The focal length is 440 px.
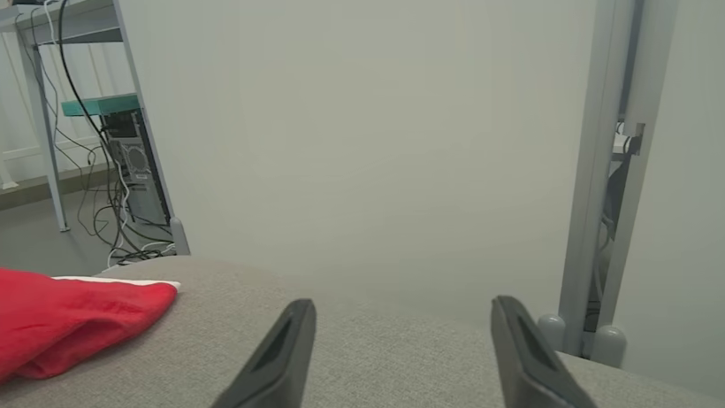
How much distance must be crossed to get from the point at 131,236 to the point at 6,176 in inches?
33.31

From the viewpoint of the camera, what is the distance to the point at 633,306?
51.0 cm

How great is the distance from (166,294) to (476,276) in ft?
1.363

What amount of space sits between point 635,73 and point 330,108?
433mm

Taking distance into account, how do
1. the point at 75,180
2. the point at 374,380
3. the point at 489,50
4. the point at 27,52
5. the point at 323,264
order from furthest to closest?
the point at 75,180 > the point at 27,52 > the point at 323,264 > the point at 489,50 > the point at 374,380

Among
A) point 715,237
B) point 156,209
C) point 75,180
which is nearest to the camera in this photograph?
point 715,237

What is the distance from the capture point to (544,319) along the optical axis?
57.5cm

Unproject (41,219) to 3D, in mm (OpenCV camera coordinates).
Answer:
(-1365, 74, 1963)

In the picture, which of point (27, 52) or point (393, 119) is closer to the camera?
point (393, 119)

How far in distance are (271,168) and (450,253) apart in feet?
1.305

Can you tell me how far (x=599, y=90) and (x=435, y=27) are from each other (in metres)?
0.216

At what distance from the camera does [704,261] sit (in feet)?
1.473

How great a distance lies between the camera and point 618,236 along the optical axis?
505mm

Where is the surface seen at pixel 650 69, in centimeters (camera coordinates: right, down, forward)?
(29.6, -13.9, 44.9)

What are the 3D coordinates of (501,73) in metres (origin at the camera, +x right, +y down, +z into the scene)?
(0.166, -0.154, 0.539)

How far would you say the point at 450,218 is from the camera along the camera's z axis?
2.091 feet

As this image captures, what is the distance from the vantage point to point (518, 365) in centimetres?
7.8

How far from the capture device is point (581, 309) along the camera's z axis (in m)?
0.556

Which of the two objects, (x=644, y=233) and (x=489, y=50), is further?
(x=489, y=50)

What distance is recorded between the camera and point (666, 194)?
462 millimetres

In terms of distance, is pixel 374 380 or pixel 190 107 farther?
pixel 190 107

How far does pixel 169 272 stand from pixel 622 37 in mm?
557

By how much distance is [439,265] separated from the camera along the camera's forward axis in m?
0.672
